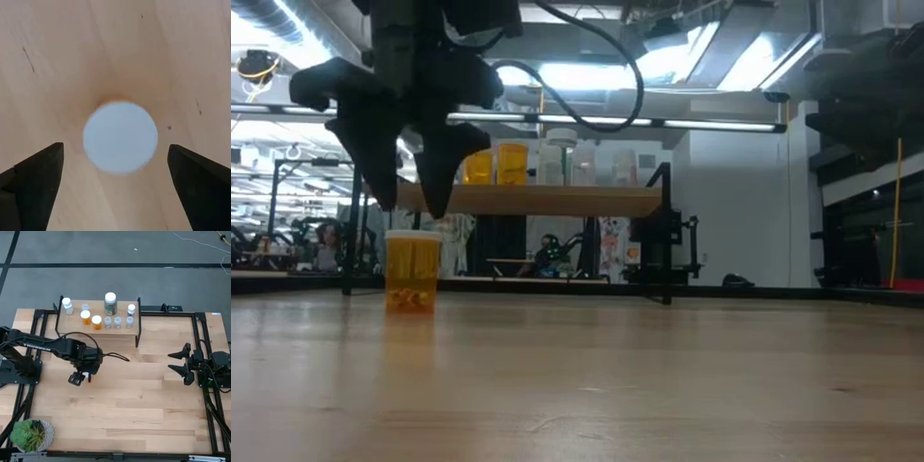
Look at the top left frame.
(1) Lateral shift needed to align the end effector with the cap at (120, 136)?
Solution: 0.1 in to the right or so.
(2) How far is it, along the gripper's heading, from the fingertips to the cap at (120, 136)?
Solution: Around 0.5 in forward.
